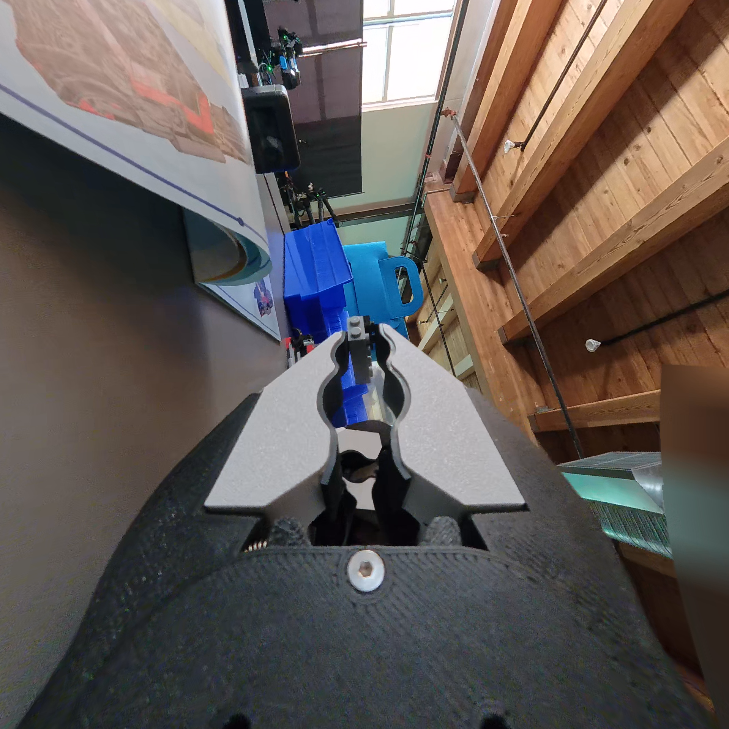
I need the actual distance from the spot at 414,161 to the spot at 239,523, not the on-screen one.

5.57 m

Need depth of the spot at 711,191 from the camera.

1.73 m

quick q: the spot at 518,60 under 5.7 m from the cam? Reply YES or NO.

YES

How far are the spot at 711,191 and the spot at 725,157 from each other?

0.16 m

